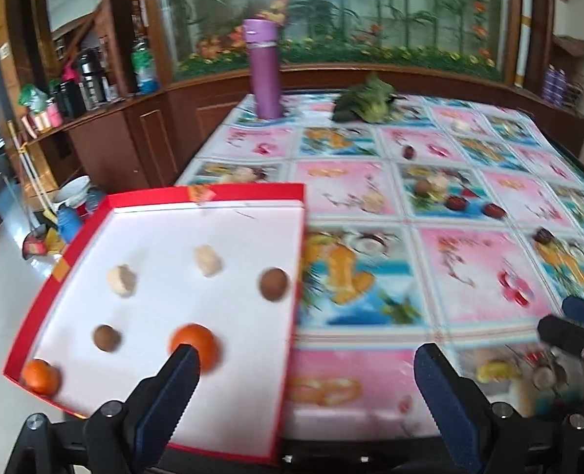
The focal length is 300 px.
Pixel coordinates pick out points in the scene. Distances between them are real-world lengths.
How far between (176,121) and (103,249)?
1331mm

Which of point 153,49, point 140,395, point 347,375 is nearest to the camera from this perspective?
point 140,395

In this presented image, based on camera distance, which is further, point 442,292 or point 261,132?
point 261,132

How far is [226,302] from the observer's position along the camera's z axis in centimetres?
23.2

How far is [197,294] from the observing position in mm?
240

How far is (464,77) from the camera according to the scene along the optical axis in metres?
1.16

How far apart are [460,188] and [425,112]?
325 millimetres

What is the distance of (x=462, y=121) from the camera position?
509 millimetres

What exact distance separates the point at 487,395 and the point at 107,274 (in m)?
0.32

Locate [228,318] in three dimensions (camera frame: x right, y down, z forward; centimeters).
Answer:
(-4.9, 6.1, 22.1)

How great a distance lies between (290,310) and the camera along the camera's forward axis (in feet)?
0.73

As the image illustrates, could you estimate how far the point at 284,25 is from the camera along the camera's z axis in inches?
46.03

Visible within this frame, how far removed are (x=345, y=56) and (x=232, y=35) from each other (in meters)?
0.54

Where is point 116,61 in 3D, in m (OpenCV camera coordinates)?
(-0.898, -0.922, 1.148)

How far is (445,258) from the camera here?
0.874 ft

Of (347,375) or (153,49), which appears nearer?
(347,375)

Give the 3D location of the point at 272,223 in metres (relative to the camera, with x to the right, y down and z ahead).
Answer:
(-0.020, -0.014, 0.308)

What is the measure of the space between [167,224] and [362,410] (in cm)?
27.4

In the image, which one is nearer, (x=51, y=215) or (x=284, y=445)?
(x=284, y=445)

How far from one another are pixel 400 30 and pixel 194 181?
1363 mm

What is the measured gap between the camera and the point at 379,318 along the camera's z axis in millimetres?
222

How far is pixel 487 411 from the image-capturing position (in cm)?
5.9

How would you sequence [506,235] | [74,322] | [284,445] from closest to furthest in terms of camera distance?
[284,445] → [74,322] → [506,235]
